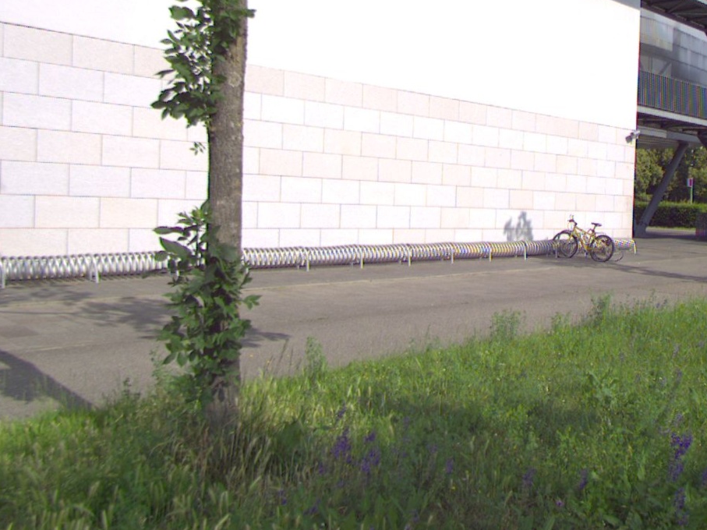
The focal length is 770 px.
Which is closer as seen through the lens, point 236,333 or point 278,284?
point 236,333

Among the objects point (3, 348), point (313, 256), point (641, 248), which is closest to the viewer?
point (3, 348)

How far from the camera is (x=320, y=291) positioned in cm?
1091

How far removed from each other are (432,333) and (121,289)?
4761mm

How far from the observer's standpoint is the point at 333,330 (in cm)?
803

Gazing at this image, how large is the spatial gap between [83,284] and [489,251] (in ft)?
30.0

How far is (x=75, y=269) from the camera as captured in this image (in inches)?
452

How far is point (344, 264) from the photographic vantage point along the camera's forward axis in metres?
14.8

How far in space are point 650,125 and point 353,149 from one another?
18384mm

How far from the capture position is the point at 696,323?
7587mm

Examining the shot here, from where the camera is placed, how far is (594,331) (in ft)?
22.1

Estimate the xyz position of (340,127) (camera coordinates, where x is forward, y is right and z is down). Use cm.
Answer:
(1485, -22, -255)

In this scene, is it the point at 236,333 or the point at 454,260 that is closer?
the point at 236,333

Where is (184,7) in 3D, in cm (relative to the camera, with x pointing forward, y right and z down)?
(354, -76, -113)

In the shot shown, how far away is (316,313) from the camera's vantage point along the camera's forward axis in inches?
361

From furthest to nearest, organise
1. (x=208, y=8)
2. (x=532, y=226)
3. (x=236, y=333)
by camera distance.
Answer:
(x=532, y=226) → (x=236, y=333) → (x=208, y=8)

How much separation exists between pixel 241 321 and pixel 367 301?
2.12 meters

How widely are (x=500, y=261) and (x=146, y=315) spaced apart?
8985 millimetres

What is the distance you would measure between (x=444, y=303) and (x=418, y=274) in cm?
327

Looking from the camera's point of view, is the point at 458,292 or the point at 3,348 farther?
the point at 458,292

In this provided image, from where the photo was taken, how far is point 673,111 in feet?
78.2

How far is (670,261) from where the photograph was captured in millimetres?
17667

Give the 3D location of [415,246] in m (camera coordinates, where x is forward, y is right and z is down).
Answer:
(15.71, 1.29, -0.37)
